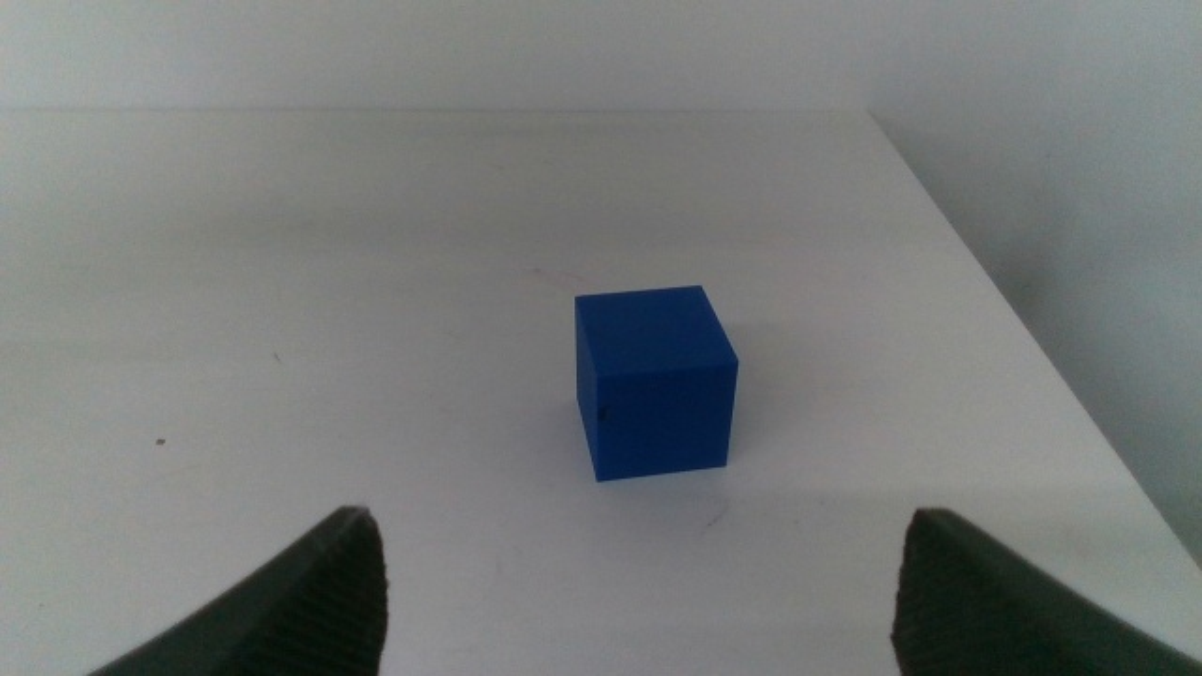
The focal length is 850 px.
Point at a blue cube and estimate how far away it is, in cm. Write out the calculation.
Position in the image: (658, 363)
Opposite edges: (649, 291), (665, 471)
Size in pixels = √((665 - 649)² + (471 - 291)²) = 181 px
Physical size ≈ 6.7 cm
Depth = focal length · physical size / size in pixels = 850 · 6.7 / 181 = 31.5 cm
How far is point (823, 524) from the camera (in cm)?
29.4
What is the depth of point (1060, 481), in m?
0.309
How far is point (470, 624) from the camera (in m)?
0.262
